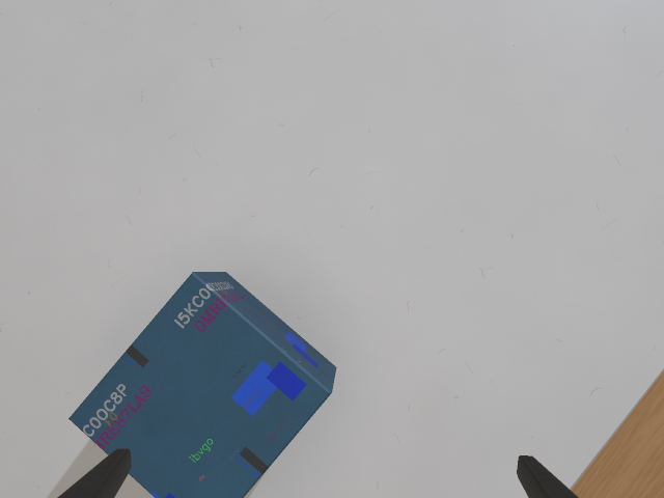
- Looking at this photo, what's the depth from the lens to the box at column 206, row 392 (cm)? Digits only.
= 17.9
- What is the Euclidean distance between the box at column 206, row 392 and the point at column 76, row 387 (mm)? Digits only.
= 93
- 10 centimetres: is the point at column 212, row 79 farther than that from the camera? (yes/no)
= yes
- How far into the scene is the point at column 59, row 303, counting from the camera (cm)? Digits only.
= 23.3
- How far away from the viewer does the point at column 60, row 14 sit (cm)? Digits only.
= 24.0
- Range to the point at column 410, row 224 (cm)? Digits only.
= 22.7
